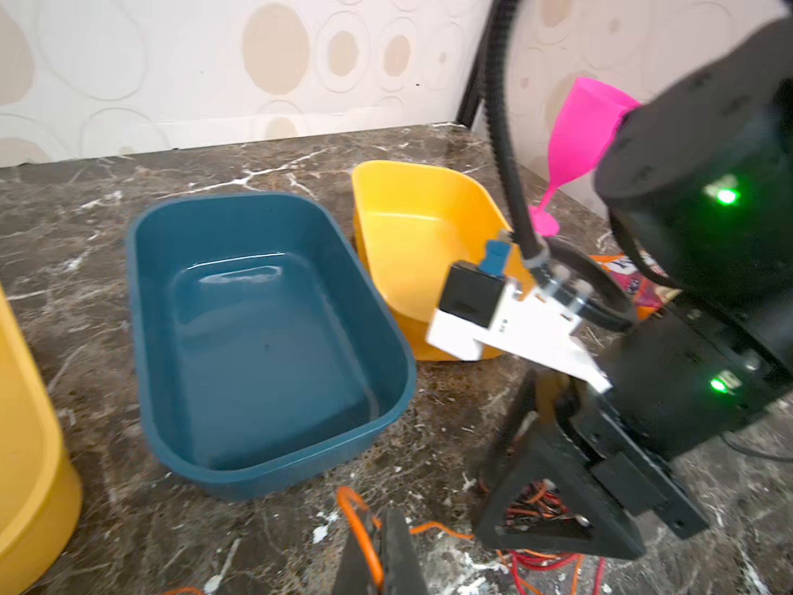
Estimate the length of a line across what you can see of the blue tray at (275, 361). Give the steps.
Real span ≈ 16.4 cm
Opposite edges: (135, 356), (399, 330)
Apparent span = √((399 - 135)² + (356 - 330)²) = 265 px
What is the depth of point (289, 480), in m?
0.219
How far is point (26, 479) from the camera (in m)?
0.215
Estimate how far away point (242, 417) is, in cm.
26.4
